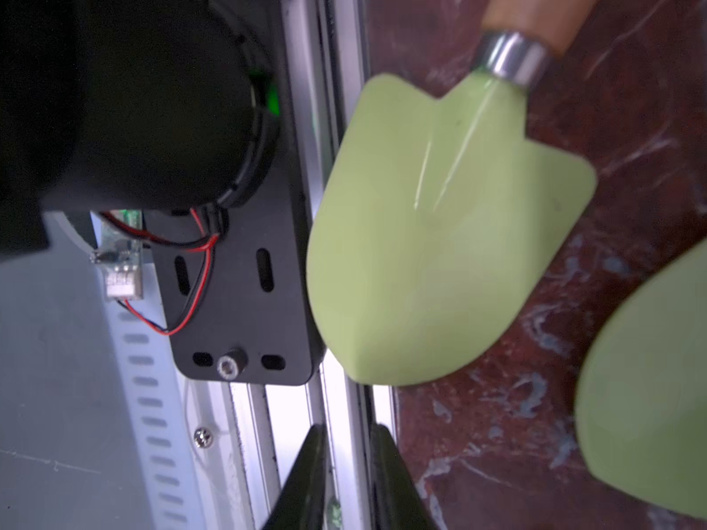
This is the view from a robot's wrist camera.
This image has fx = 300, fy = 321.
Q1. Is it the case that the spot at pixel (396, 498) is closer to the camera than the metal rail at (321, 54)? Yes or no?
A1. yes

